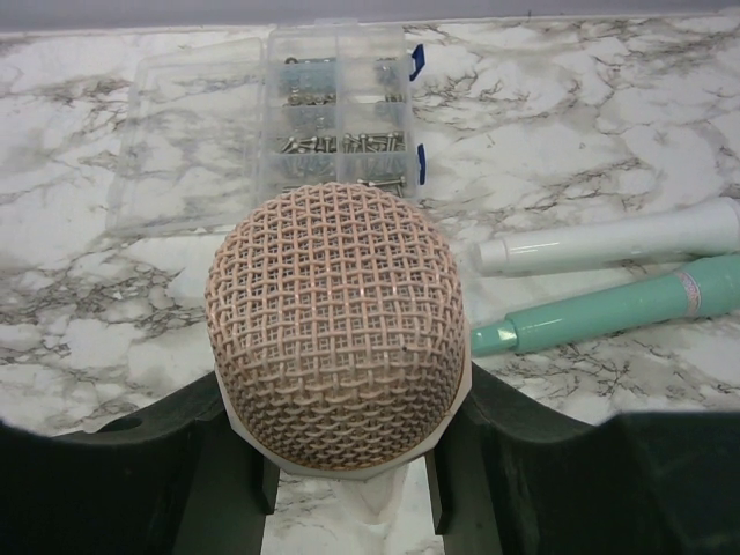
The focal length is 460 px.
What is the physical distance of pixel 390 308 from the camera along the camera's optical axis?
72 millimetres

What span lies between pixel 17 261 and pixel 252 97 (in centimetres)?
26.0

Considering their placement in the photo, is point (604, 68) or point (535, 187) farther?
point (604, 68)

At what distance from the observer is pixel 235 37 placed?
1.593ft

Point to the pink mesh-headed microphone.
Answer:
(338,347)

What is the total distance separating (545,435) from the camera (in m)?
0.063

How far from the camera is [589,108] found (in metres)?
0.447

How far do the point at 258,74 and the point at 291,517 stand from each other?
0.412 m

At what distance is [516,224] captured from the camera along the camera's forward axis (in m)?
0.400

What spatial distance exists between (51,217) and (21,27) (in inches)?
10.01

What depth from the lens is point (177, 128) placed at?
0.441 meters

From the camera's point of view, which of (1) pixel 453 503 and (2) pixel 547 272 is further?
(2) pixel 547 272

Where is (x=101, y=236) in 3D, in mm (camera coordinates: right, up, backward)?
(-241, 39, -399)

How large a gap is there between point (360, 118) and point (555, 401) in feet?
1.000

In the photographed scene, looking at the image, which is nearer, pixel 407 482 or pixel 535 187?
pixel 407 482

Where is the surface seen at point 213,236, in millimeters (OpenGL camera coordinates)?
(-140, 38, -398)

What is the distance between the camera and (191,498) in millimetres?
66

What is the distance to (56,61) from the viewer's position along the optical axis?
47.5cm
